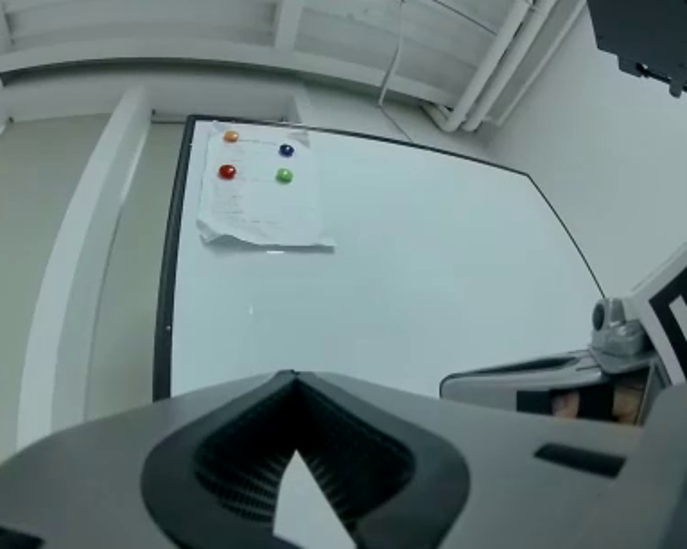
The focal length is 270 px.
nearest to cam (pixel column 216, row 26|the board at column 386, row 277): the board at column 386, row 277
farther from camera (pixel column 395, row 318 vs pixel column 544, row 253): pixel column 544, row 253
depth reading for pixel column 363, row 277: 42 cm
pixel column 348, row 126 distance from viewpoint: 130 cm
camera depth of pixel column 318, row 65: 123 cm
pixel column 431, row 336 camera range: 41 cm
